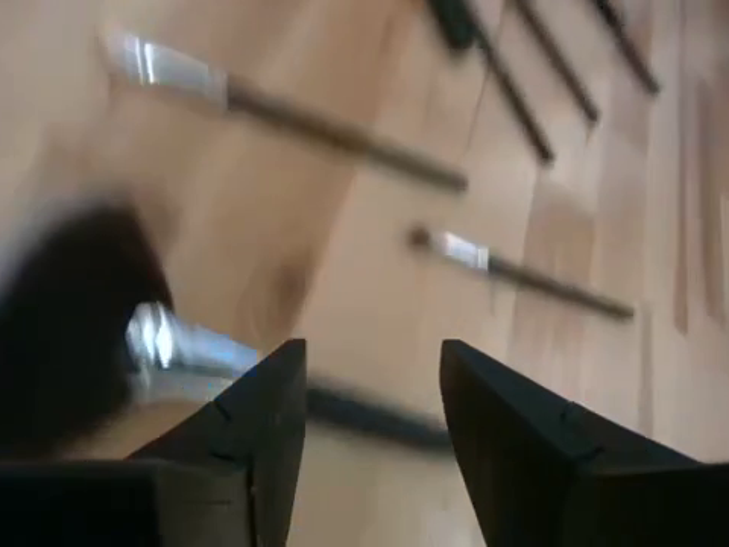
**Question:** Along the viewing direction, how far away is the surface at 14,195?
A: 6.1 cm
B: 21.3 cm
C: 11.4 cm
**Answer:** C: 11.4 cm

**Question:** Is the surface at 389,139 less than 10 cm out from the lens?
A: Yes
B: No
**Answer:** B: No

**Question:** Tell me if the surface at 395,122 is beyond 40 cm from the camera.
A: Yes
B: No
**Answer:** B: No

